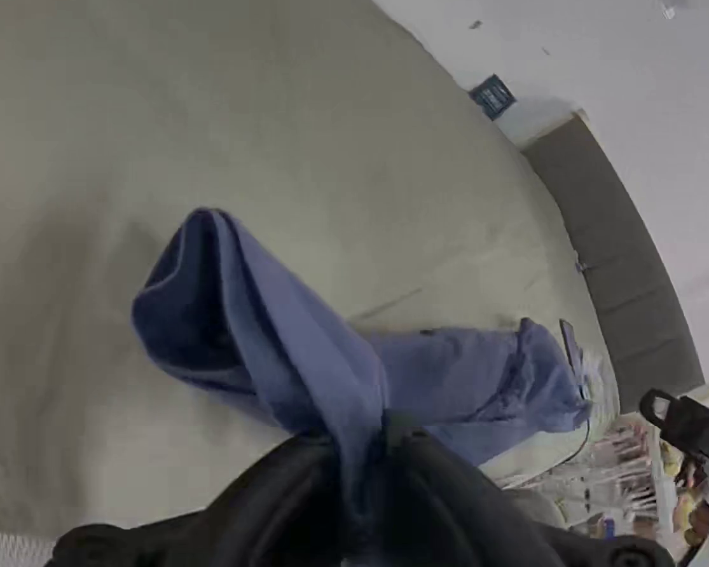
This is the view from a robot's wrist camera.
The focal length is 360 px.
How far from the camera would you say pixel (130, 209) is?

19.8 cm.

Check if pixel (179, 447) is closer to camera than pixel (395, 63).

Yes.

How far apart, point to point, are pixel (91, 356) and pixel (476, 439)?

33.4 cm.

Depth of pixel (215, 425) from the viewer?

19.2 cm.

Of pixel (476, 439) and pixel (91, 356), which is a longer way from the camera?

Pixel (476, 439).

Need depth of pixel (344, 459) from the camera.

9.1 cm.

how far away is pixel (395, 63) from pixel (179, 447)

76.1 cm.

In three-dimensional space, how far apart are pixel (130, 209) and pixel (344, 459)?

19.9 cm.

